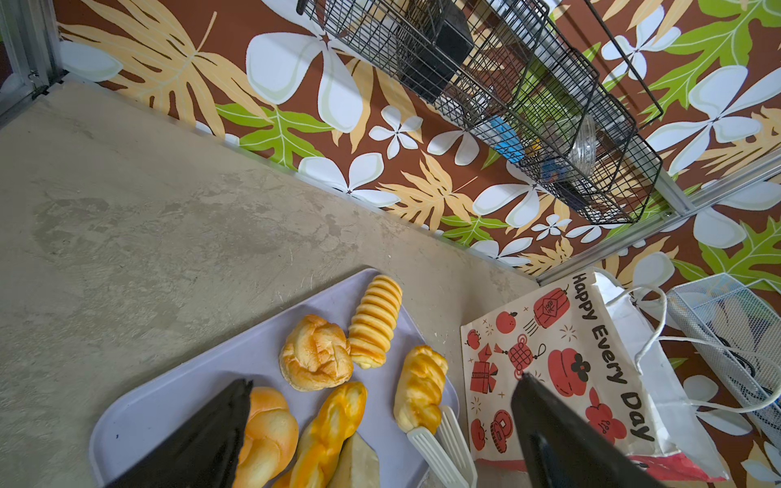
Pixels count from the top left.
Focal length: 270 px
The round bun at x=315, y=363 is roughly 8.5 centimetres across.
The paper bag at x=551, y=336 has a depth from the camera of 40.3 centimetres.
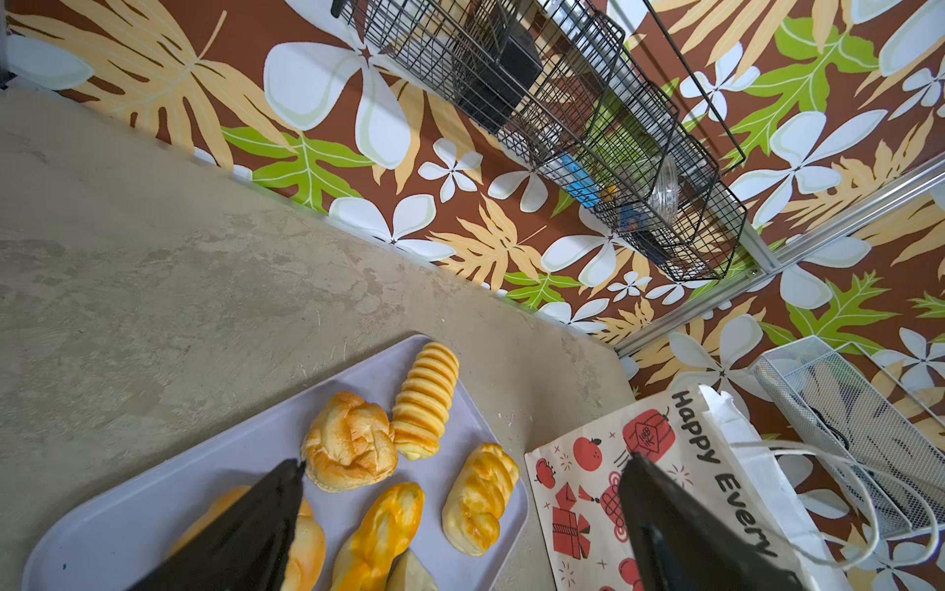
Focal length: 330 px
The ridged roll at x=425, y=399 has a depth from the camera of 39.3 centimetres.
